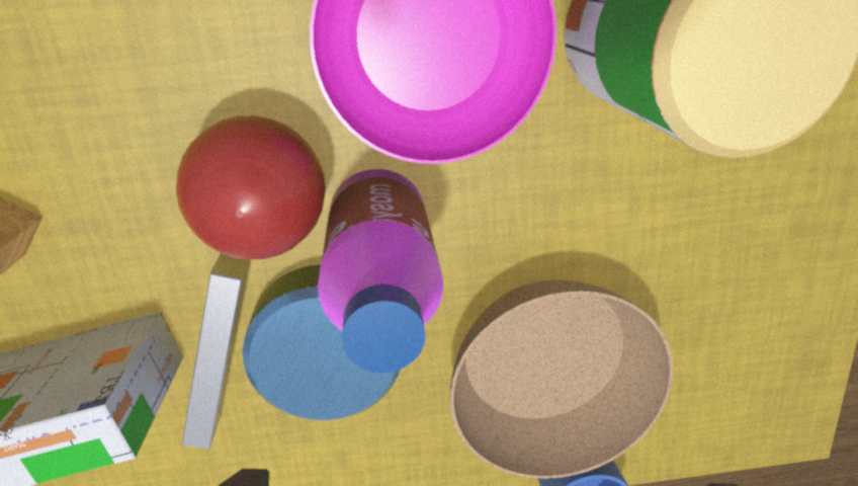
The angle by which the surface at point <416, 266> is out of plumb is 28°.
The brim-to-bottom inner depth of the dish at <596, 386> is 37 millimeters.
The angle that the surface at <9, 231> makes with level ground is 90°.
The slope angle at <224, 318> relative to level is 0°.
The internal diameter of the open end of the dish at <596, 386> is 123 millimeters.
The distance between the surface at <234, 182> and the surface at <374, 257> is 69 millimeters.
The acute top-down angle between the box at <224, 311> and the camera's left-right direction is 74°.
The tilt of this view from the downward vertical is 24°.
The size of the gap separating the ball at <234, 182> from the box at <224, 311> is 18 millimeters.
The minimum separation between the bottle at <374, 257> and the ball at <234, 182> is 5 millimeters.
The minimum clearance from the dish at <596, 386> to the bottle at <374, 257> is 47 millimeters.
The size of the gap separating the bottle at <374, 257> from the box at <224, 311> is 47 millimeters.
